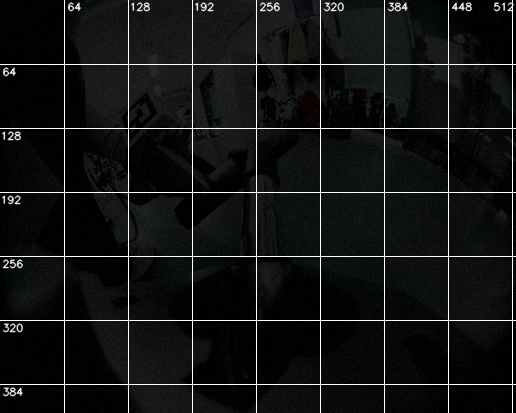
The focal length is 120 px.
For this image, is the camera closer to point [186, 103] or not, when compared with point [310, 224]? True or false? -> false
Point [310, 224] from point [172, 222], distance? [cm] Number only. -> 40.4
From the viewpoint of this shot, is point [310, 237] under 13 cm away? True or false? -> false
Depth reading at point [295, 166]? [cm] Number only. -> 54.6
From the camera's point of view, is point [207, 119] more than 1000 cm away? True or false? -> false
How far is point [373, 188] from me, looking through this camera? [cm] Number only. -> 36.5
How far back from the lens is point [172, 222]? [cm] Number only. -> 32.5
